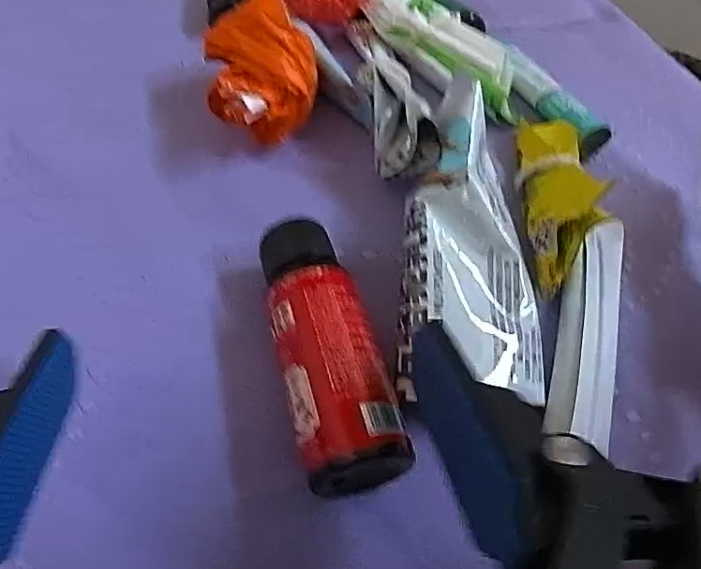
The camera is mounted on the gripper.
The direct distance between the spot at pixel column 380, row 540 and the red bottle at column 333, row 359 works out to 4.3 centimeters.
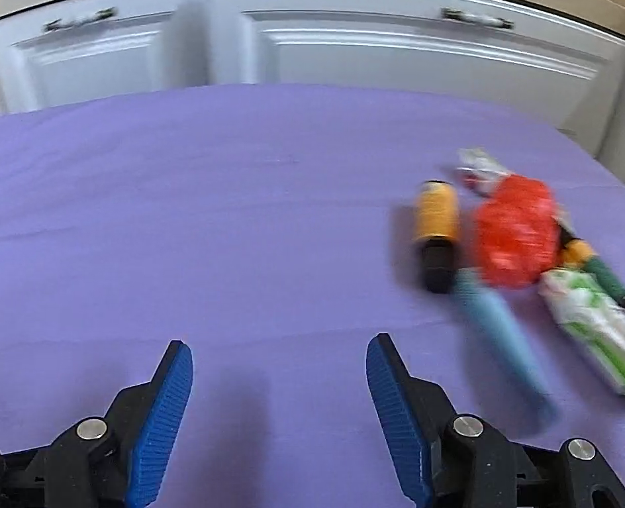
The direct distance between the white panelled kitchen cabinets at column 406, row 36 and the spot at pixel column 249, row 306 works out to 50.5 centimeters.
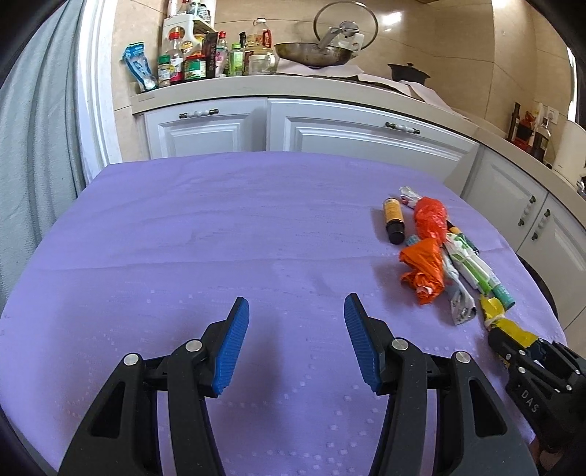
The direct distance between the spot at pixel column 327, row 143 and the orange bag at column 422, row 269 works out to 51.4 centimeters.
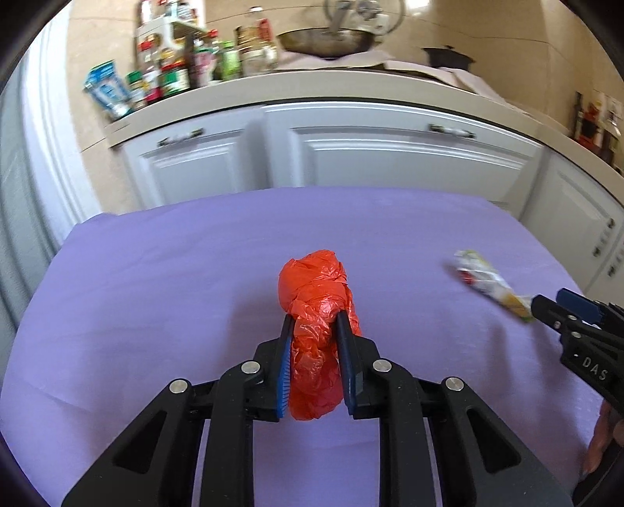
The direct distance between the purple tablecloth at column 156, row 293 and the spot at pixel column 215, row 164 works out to 39.7 centimeters.
